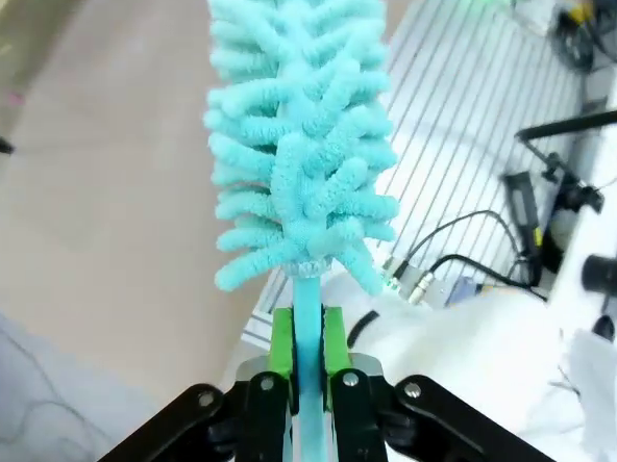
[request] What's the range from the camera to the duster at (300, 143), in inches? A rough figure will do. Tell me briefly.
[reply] 4 in, roughly.
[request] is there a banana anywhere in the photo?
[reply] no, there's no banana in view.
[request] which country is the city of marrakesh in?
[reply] marrakesh is in morocco.
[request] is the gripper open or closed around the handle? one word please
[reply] closed
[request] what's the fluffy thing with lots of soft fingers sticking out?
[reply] it looks like a duster or a soft cleaning brush.
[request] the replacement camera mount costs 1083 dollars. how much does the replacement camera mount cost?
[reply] it costs 1083 dollars.
